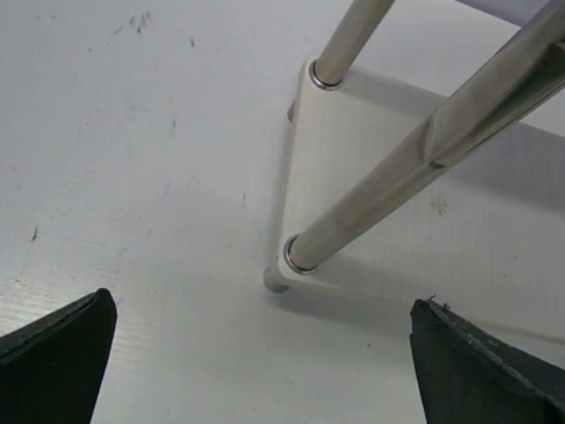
Please report the distance between the lens and point column 107, row 14. Report lengths in centimeters. Return JSON.
=> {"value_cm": 47.6}
I'm wondering how far point column 342, row 402 is from point column 493, row 230. Report lengths in centimeters. Return JSON.
=> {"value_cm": 19.0}
distance camera point column 493, row 230
Report lengths in centimeters. Return JSON.
=> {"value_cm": 44.3}
